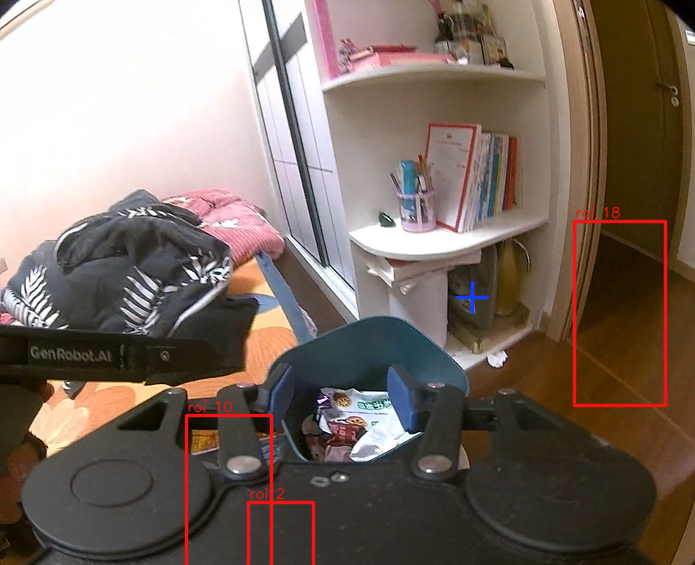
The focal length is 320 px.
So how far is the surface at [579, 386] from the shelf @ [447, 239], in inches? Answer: 24.4
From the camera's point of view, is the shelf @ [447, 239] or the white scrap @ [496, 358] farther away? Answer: white scrap
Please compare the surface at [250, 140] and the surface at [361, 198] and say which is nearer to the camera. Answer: surface at [361, 198]
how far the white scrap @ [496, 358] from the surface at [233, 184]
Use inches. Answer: 63.1
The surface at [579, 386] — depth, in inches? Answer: 29.8
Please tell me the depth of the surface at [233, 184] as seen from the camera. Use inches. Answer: 67.5
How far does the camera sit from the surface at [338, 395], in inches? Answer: 20.8
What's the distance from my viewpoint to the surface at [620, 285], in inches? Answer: 42.8
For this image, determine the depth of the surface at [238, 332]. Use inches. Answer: 23.0
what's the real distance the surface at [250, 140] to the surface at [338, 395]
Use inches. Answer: 63.5
